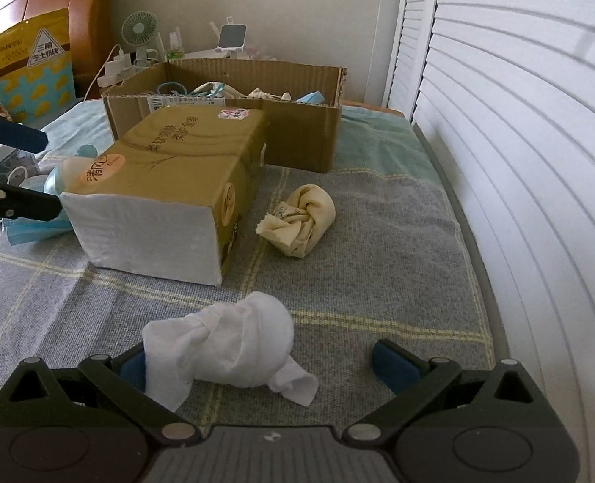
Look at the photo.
The distance from the camera to the spot at pixel (436, 42) minus the distance to the spot at pixel (490, 247) comes out to 135 mm.
In this image, the depth of the spot at pixel (240, 26) is roughly 646 mm.
The scene depth at the spot at pixel (204, 132) is 187 mm.
distance from the spot at pixel (204, 132) to the spot at pixel (240, 26) is roughly 663 mm
Of the spot at pixel (132, 138) and the spot at pixel (109, 27), nearest the camera position is the spot at pixel (132, 138).
The spot at pixel (389, 286) lies at roughly 182 mm from the camera.
